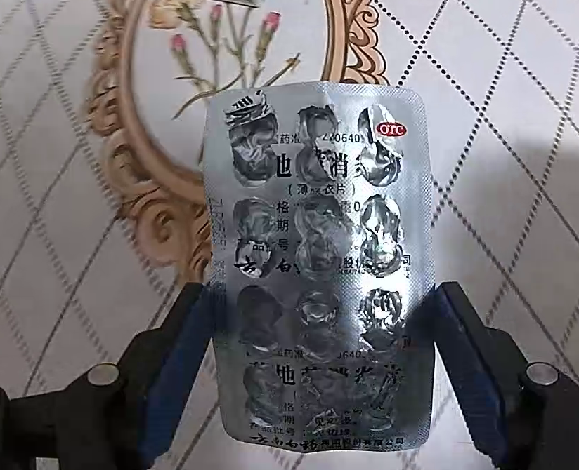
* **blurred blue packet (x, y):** Blurred blue packet not found
